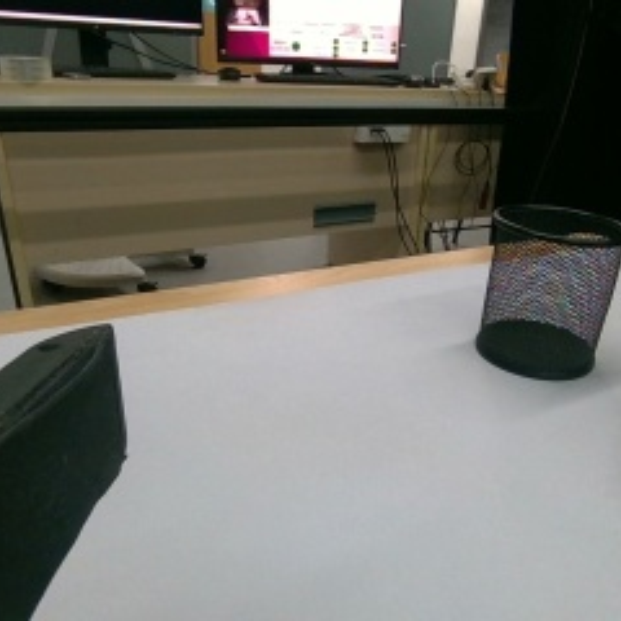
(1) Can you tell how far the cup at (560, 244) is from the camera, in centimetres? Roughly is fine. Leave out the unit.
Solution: 34
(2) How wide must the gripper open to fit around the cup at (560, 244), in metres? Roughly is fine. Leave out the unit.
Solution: 0.08
